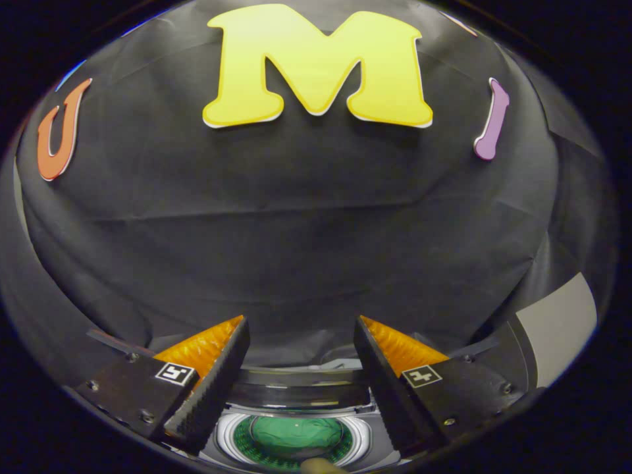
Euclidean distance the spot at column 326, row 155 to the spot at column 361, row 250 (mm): 263
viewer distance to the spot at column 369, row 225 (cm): 44.3
